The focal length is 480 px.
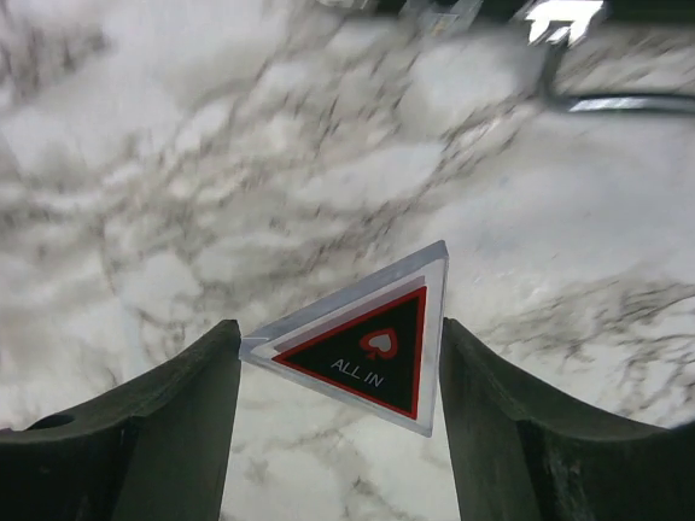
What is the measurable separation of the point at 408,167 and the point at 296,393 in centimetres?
13.3

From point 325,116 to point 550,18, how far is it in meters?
0.103

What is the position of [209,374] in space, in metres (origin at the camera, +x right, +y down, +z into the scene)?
(-0.032, 0.027, 0.112)

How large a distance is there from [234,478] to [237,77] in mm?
216

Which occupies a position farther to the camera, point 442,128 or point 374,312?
point 442,128

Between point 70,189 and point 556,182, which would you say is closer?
point 556,182

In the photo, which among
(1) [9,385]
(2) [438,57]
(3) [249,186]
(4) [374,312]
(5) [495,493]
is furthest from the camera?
(1) [9,385]

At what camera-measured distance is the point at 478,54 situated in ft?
0.701

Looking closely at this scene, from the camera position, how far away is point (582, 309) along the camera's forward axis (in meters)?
0.231

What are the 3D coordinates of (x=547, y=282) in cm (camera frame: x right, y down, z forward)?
(9.9, 1.1, 23.0)

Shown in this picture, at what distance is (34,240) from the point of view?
0.834ft

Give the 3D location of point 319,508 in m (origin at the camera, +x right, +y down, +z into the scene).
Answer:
(-0.016, 0.143, 0.268)

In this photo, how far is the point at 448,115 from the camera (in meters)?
0.220

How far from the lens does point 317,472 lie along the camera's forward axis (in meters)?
0.264

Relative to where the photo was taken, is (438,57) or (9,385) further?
(9,385)

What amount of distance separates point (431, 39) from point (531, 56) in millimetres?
46

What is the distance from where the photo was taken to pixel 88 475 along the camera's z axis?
0.063 meters

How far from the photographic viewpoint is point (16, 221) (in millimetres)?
253

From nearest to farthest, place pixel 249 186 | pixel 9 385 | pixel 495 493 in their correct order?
pixel 495 493
pixel 249 186
pixel 9 385

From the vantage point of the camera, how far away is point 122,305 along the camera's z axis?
256 millimetres

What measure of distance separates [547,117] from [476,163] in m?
0.038

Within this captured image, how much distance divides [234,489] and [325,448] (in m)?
0.061

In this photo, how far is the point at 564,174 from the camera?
0.220m
